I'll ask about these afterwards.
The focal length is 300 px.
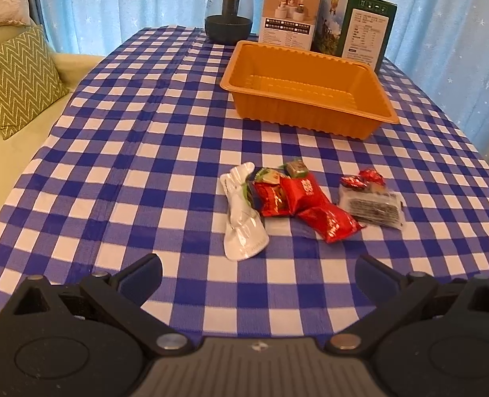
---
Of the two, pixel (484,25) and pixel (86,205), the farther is pixel (484,25).
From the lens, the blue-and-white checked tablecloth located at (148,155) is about 373 mm away.
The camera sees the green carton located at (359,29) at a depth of 544 mm.
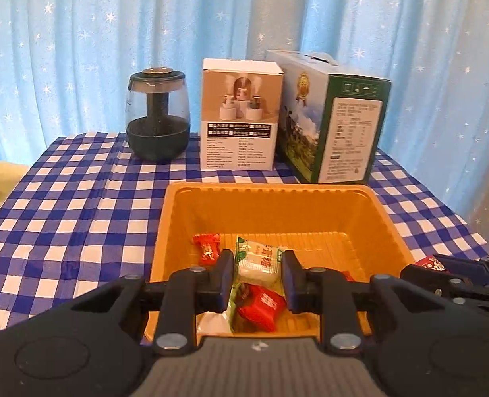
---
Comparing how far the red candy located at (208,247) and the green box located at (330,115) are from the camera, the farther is the green box.
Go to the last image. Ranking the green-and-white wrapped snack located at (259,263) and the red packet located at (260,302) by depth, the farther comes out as the red packet.
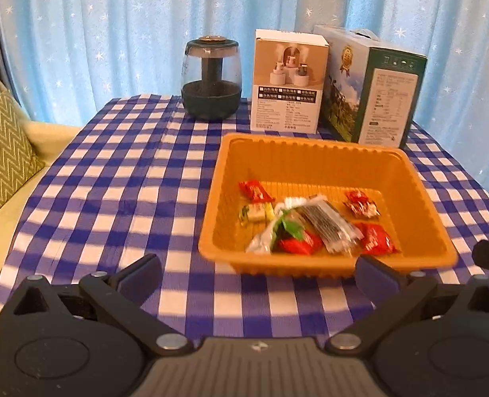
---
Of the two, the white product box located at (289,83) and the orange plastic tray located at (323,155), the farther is the white product box.
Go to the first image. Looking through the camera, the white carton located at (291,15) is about 602 mm away.
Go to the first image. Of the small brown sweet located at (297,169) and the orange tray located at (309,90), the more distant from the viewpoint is the orange tray.
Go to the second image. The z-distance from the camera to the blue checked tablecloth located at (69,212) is 395 mm.
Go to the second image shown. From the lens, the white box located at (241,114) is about 482 mm away.
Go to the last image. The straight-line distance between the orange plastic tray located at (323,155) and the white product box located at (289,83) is 185 mm.
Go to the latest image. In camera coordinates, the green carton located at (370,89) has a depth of 432 mm.
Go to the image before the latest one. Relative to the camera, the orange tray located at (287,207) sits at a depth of 380 mm.
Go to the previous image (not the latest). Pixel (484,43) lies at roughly 556 mm from the camera.
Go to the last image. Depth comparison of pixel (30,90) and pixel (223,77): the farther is pixel (30,90).
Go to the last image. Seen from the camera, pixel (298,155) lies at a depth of 409 mm.
